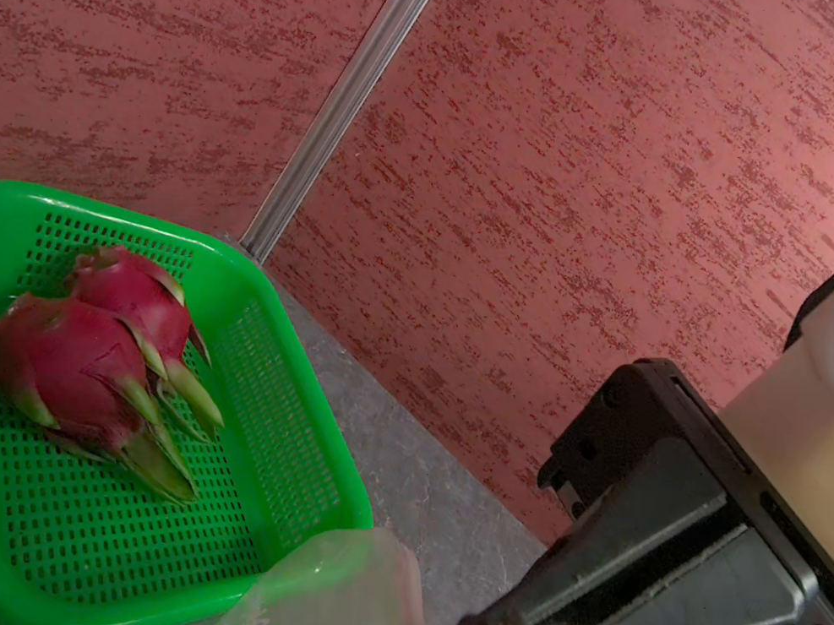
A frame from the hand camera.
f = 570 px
> Would it be a mistake to say the green perforated basket @ (93, 562) is bigger than the dragon fruit @ (65, 355)?
No
> When carrying the dragon fruit @ (65, 355) past obstacles, does the arm need more clearance than with the green perforated basket @ (93, 562)?
No
